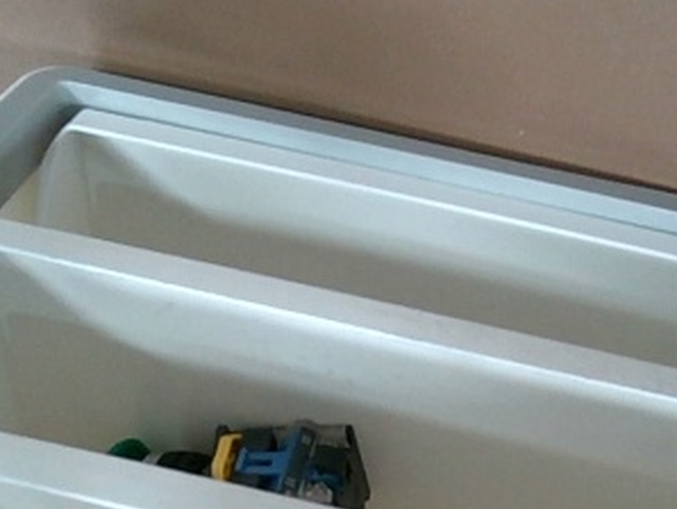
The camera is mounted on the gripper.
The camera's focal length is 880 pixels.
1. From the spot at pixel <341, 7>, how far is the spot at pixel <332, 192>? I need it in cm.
5.5 cm or so.
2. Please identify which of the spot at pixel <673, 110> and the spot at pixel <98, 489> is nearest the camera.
The spot at pixel <98, 489> is closer.
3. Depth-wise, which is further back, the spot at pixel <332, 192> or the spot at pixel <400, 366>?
The spot at pixel <332, 192>, I'd say.
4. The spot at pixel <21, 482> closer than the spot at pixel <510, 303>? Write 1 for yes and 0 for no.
1
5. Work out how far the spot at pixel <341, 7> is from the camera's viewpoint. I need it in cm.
That's 27.8 cm.
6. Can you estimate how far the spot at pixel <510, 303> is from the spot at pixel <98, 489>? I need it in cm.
roughly 15.9 cm
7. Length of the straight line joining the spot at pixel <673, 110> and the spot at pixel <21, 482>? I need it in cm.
It's about 21.0 cm.
